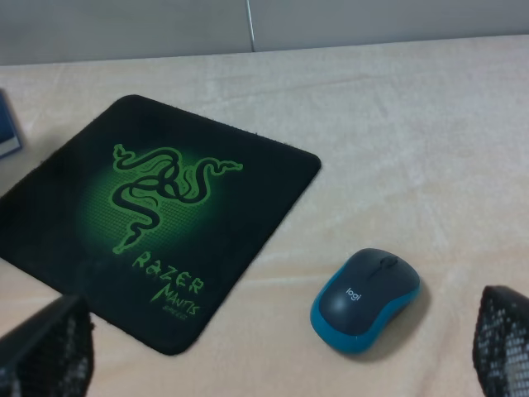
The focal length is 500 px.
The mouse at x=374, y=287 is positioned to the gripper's right.
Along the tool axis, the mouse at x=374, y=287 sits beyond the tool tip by 22.1 cm.
